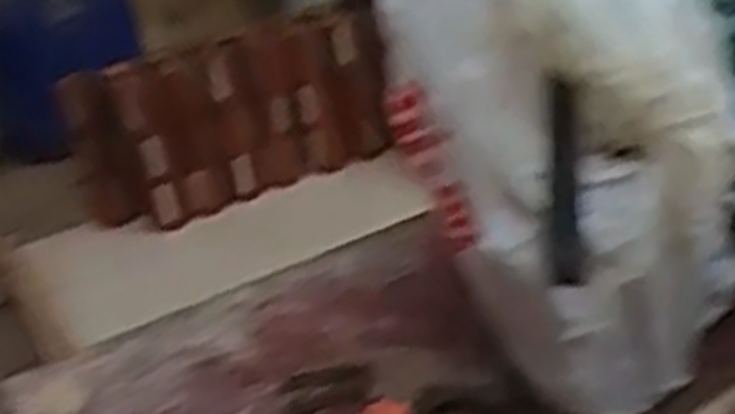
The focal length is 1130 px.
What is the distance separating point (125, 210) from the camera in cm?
234.9

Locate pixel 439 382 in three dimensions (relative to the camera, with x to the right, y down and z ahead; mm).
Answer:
(41, 99, 645)

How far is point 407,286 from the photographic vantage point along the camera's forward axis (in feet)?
2.591

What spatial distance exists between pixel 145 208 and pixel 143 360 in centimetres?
163.4

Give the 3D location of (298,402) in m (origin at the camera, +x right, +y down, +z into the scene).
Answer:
(-0.041, 0.116, 0.678)

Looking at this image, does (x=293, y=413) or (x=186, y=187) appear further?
(x=186, y=187)

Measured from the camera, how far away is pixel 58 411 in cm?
72.0

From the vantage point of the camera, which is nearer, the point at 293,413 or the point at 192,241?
the point at 293,413

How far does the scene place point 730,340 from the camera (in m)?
0.671

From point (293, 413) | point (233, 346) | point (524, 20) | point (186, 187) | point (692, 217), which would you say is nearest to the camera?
point (524, 20)

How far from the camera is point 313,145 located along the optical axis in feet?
7.886

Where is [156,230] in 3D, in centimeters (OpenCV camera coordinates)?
(-42.2, 4.7, 227.8)

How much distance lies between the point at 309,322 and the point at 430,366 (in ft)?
0.409

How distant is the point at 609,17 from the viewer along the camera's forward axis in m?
0.491

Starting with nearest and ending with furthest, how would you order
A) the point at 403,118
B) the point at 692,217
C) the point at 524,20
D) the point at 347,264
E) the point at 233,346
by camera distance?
the point at 524,20 < the point at 692,217 < the point at 403,118 < the point at 233,346 < the point at 347,264

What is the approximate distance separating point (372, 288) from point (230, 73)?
152.2 cm

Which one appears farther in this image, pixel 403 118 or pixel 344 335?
pixel 344 335

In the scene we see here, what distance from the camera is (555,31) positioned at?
0.491m

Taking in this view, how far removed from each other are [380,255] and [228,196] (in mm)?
1571

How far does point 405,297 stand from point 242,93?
150.5 centimetres

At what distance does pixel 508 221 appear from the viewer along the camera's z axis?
55.2 centimetres

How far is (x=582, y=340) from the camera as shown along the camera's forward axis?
1.899 ft
